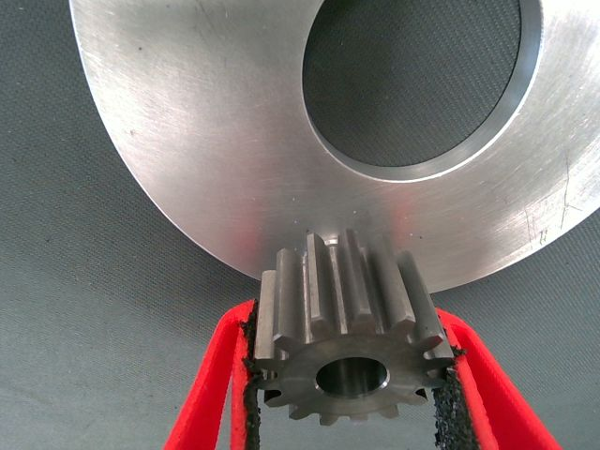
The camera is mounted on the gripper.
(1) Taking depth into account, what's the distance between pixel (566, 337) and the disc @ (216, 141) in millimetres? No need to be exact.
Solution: 156mm.
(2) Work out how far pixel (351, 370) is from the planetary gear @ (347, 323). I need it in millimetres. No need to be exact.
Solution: 21mm.
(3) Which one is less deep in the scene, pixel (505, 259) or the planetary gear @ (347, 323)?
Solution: The planetary gear @ (347, 323).
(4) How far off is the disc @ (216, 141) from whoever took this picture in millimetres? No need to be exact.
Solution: 80mm.
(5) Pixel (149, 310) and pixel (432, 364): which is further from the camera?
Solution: Pixel (149, 310).
